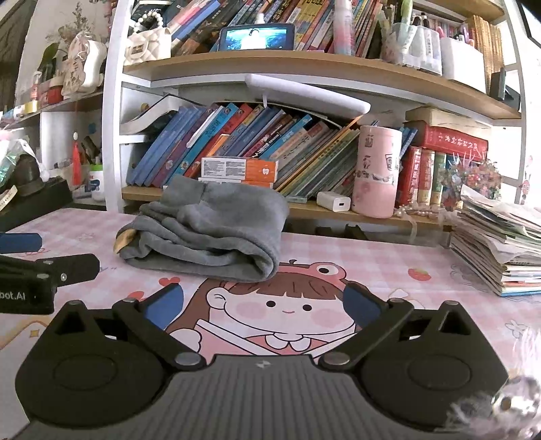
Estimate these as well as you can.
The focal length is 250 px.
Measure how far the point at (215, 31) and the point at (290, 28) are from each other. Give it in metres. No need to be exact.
approx 0.17 metres
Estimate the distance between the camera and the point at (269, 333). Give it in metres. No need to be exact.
Its depth is about 0.20 metres.
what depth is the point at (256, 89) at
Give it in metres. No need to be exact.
0.39 metres or so.
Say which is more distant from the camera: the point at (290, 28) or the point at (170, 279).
The point at (290, 28) is the more distant one.
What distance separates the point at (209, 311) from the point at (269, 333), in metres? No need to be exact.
0.06 metres
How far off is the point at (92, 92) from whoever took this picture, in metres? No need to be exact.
About 0.48 metres.
